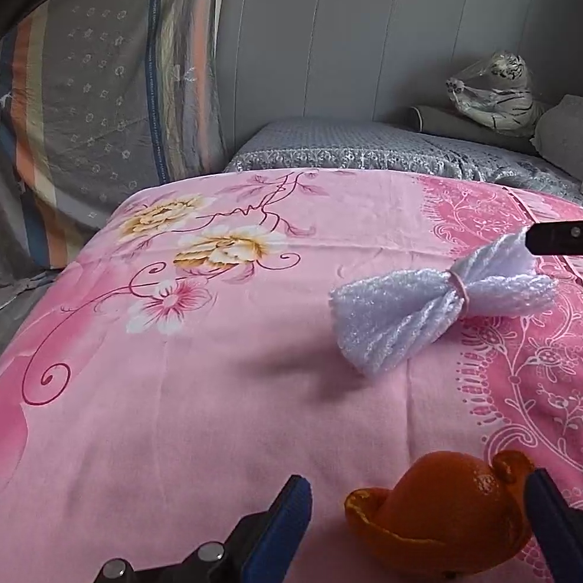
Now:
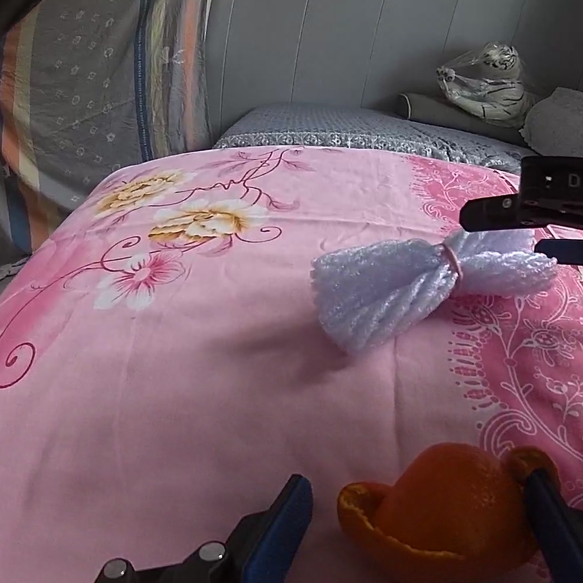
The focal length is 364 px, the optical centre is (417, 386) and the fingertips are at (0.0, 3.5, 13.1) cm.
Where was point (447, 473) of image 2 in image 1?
[439, 475]
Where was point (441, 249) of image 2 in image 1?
[448, 276]
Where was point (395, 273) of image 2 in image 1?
[406, 301]
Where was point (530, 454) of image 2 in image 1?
[511, 456]
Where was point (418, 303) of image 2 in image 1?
[428, 328]
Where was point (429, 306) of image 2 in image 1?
[437, 330]
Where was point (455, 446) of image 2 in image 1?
[450, 453]
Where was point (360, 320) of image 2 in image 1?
[375, 345]
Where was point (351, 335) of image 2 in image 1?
[367, 359]
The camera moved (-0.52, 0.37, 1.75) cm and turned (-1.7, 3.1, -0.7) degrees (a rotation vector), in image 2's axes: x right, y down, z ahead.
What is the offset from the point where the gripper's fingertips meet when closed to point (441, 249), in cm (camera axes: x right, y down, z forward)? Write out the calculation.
Match in image 1: (448, 276)
Lens distortion: too large to triangulate
Depth ~ 18.5 cm
Right of the camera ~ 1.3 cm
Down from the camera ~ -7.3 cm
From the fingertips = (right, down, depth) - fingertips = (1.3, -7.3, 18.5) - (0.0, 3.5, 13.1) = (1.3, -10.8, 5.4) cm
If I closed now, would that point be between the fingertips? no
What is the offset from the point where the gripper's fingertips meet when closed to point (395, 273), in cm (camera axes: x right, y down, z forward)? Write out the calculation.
Match in image 1: (406, 301)
Lens distortion: too large to triangulate
Depth ~ 17.0 cm
Right of the camera ~ -1.1 cm
Down from the camera ~ -5.5 cm
From the fingertips = (right, down, depth) - fingertips = (-1.1, -5.5, 17.0) - (0.0, 3.5, 13.1) = (-1.1, -9.0, 3.9) cm
If I closed now, would that point be between the fingertips? no
